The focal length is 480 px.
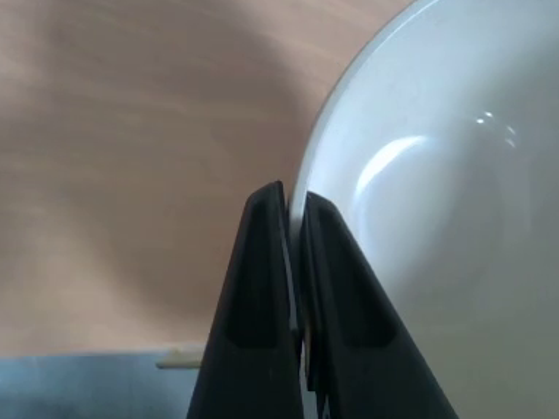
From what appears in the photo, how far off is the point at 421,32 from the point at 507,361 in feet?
0.351

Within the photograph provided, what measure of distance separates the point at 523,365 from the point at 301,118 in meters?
0.134

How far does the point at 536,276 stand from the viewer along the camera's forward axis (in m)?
0.163

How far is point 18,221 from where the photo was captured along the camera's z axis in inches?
5.17

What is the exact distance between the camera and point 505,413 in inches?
5.70

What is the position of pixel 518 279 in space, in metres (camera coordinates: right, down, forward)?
(0.081, 0.024, 0.164)

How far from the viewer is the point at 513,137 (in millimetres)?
161

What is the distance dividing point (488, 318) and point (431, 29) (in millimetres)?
97

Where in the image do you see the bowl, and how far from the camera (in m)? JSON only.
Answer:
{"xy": [520, 209], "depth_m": 0.165}

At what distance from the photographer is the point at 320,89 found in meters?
0.237

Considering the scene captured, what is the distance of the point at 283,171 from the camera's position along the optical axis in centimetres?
20.4

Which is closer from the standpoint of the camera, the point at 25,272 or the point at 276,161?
the point at 25,272

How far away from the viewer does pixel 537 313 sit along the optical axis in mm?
161

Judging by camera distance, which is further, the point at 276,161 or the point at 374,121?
the point at 276,161

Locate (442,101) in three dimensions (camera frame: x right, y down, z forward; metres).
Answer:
(0.050, -0.033, 0.149)

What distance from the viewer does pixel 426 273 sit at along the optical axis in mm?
163
